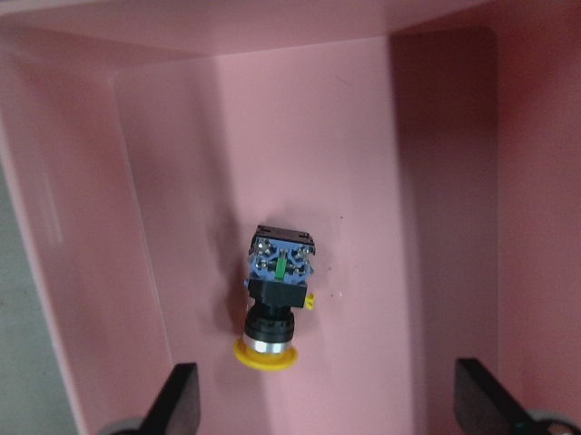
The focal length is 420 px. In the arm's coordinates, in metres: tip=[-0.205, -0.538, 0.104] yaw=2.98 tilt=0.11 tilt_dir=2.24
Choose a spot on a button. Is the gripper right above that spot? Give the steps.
Button: at (277, 299)
Where the gripper would land: (304, 299)
Gap right in the image ≈ -0.015 m
Gap up in the image ≈ 0.001 m
Image right, in the arm's axes = (cos(yaw), sin(yaw)) = (cos(2.98), sin(2.98)) = (-0.987, 0.161)
Image up, in the arm's axes = (-sin(yaw), cos(yaw)) = (-0.161, -0.987)
Move = gap right × image right + gap up × image up = -0.015 × (-0.987, 0.161) + 0.001 × (-0.161, -0.987) = (0.015, -0.003) m
Target = tip + move = (-0.205, -0.538) + (0.015, -0.003) = (-0.190, -0.541) m
Distance to move = √(0.015² + (-0.003)²) = 0.015 m
Lined up (within 0.02 m)? 0.015 < 0.02, so yes
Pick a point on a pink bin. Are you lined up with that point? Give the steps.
Pink bin: at (91, 227)
Where the gripper would land: (304, 299)
Gap right in the image ≈ -0.100 m
Gap up in the image ≈ 0.050 m
Image right, in the arm's axes = (cos(yaw), sin(yaw)) = (cos(2.98), sin(2.98)) = (-0.987, 0.161)
Image up, in the arm's axes = (-sin(yaw), cos(yaw)) = (-0.161, -0.987)
Move = gap right × image right + gap up × image up = -0.100 × (-0.987, 0.161) + 0.050 × (-0.161, -0.987) = (0.091, -0.065) m
Target = tip + move = (-0.205, -0.538) + (0.091, -0.065) = (-0.114, -0.603) m
Distance to move = √(0.091² + (-0.065)²) = 0.112 m
Lined up (within 0.02 m)? 0.112 ≥ 0.02, so no
